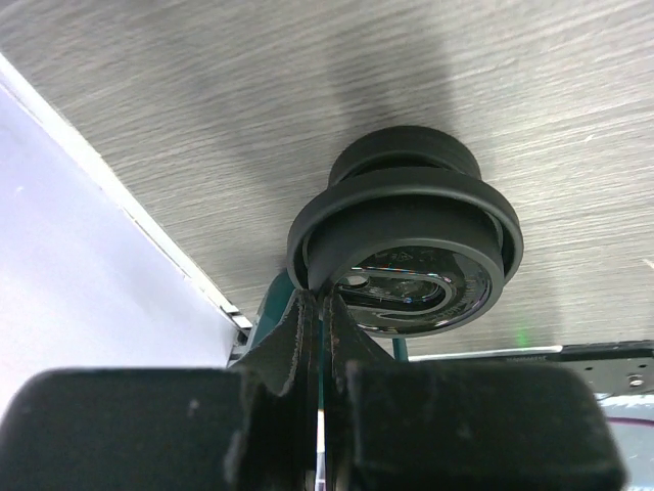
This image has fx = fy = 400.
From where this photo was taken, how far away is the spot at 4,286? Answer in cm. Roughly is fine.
Looking through the camera, the spot at 4,286 is about 26 centimeters away.

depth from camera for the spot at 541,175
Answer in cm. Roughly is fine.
Seen from the camera, the spot at 541,175 lies at a depth of 22 centimeters.

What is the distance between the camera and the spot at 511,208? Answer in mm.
The spot at 511,208 sits 135 millimeters from the camera.

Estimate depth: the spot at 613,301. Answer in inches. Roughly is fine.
The spot at 613,301 has a depth from the camera of 12 inches.

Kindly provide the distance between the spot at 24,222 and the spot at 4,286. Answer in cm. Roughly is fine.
From the spot at 24,222 to the spot at 4,286 it is 5 centimeters.

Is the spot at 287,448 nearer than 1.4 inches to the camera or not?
no

